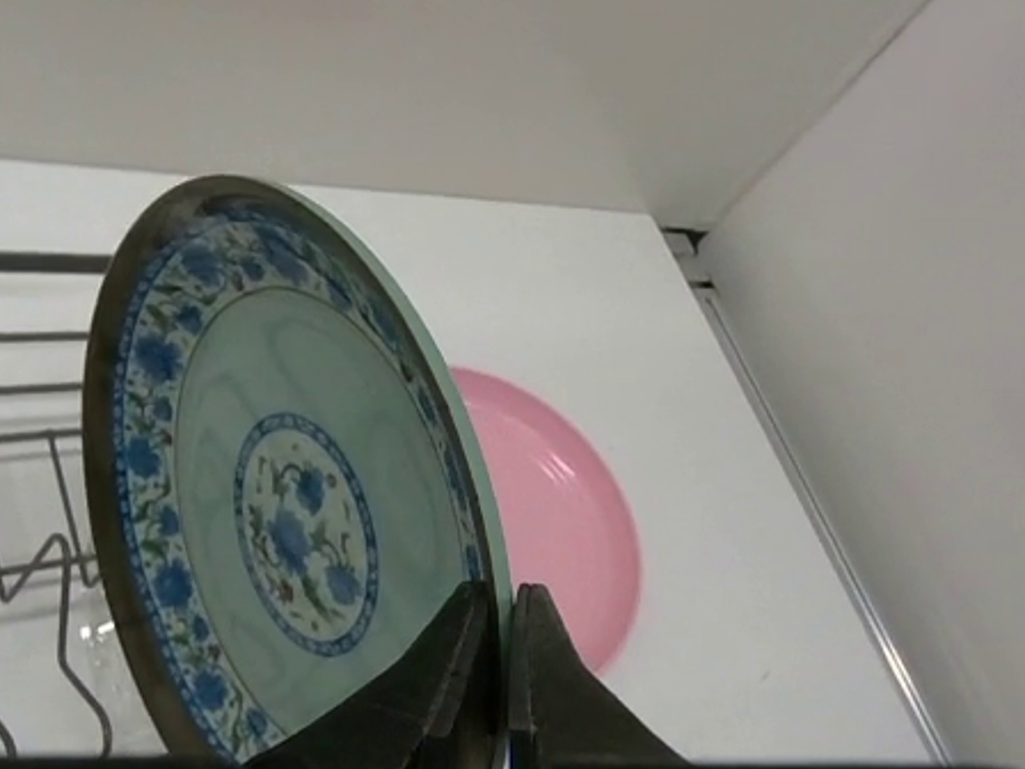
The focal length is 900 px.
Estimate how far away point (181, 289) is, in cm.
18.1
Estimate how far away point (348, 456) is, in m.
0.172
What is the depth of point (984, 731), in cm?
64.3
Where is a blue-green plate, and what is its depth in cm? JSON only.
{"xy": [284, 472], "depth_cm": 18.1}
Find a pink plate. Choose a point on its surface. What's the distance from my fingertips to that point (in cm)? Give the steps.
Where the fingertips would meet: pixel (501, 605), depth ≈ 14.9 cm
Pink plate: pixel (570, 532), depth ≈ 53.0 cm
Forward = object depth - fingertip depth = 53.0 - 14.9 = 38.1 cm
Right of the fingertips ≈ 2.6 cm
Down from the fingertips ≈ 0.6 cm
Distance = sqrt(forward^2 + right^2 + down^2) = sqrt(38.1^2 + 2.6^2 + 0.6^2) = 38.2 cm
